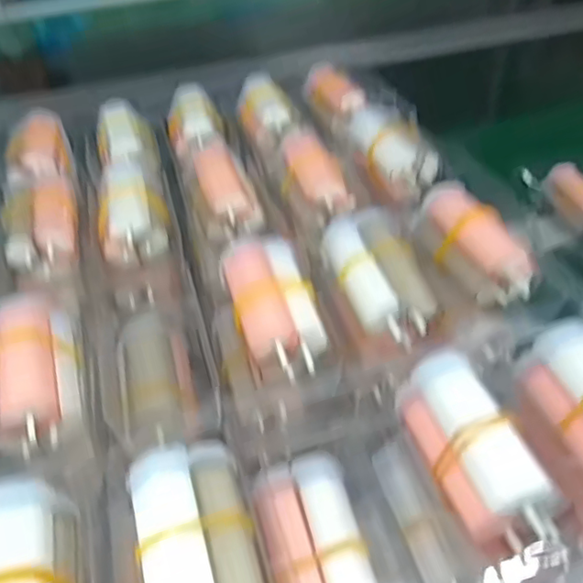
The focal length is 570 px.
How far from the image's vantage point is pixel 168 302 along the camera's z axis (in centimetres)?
33.1

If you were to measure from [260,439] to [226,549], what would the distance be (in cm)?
8.7

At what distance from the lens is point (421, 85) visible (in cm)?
156.5

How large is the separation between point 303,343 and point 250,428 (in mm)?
54

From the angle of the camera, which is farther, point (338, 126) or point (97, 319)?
point (338, 126)

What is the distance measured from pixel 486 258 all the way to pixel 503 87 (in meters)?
1.430

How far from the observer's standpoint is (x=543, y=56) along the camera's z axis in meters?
1.464

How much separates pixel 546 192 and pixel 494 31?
1.245 metres

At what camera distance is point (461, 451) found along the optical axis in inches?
7.71

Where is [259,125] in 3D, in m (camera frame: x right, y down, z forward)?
(-0.021, -0.113, 0.387)

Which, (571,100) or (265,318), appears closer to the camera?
(265,318)

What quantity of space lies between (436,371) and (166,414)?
0.121 m

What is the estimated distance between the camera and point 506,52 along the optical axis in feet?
4.759

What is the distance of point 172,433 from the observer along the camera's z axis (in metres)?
0.253

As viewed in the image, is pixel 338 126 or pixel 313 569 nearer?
pixel 313 569

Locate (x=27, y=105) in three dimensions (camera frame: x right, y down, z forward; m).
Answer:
(-0.740, -0.520, 1.595)

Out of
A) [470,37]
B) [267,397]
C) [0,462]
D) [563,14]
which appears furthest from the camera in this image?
[470,37]

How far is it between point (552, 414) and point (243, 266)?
143 mm

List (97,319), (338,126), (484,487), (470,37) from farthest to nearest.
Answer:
(470,37) > (338,126) > (97,319) > (484,487)

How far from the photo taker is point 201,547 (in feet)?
0.575

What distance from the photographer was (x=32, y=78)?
155.2cm

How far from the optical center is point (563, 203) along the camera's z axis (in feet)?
1.585

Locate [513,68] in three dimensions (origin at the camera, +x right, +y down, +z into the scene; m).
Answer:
(0.577, -0.579, 1.480)
